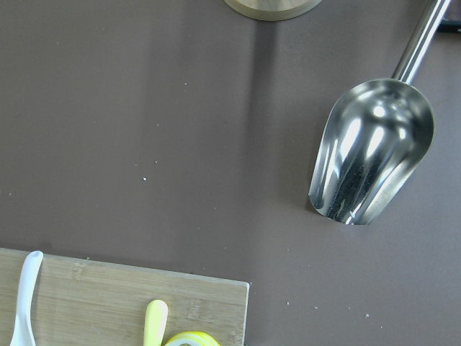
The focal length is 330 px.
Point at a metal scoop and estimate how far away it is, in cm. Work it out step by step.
Location: (371, 162)
Opposite edges: (355, 86), (431, 140)
Size in the image = √((431 - 355)² + (140 - 86)²) = 93 px
True size ≈ 8.7 cm
Depth = focal length · true size / size in the image = 330 · 8.7 / 93 = 30.9 cm
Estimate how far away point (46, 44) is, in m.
0.407
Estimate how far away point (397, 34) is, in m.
0.363
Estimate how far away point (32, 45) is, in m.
0.409
